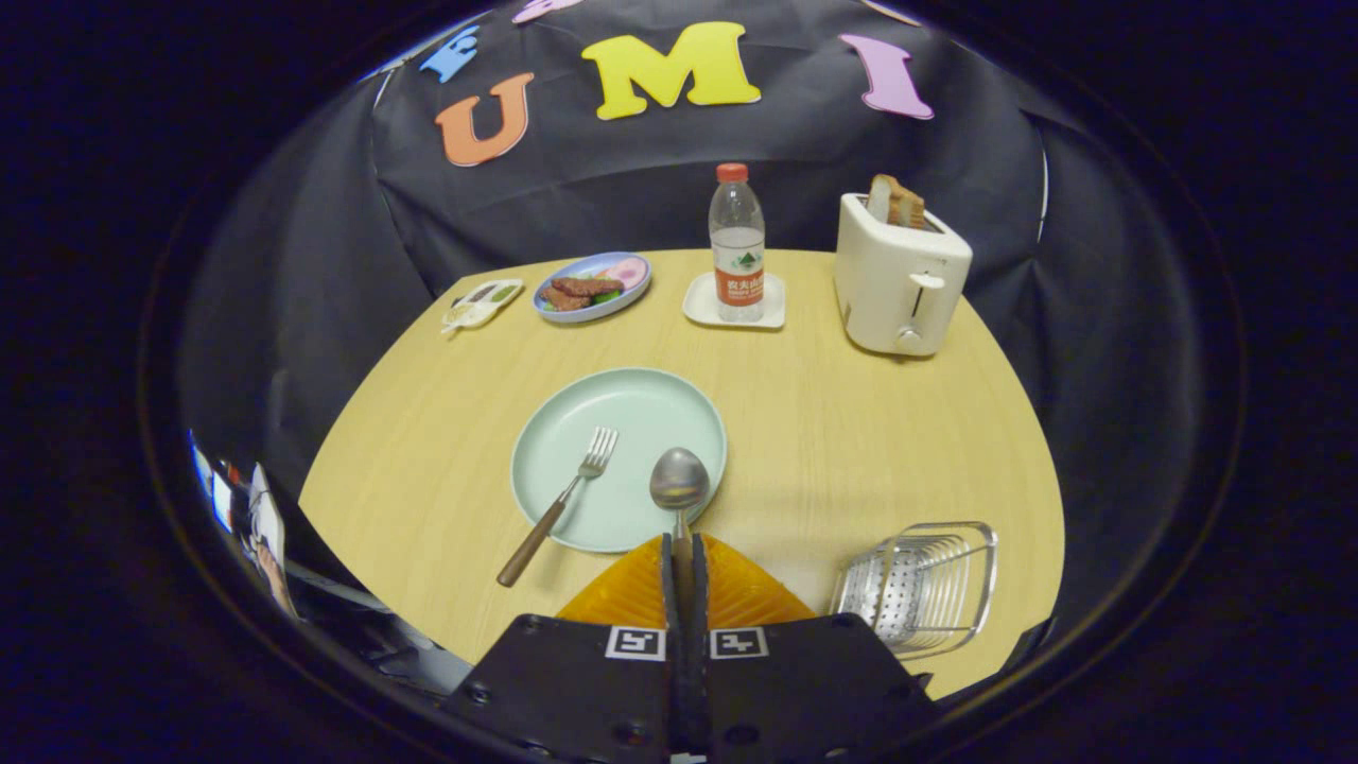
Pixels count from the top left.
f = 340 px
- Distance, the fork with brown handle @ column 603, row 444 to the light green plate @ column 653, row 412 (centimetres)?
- about 6 cm
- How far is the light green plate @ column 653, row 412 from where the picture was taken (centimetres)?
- about 35 cm
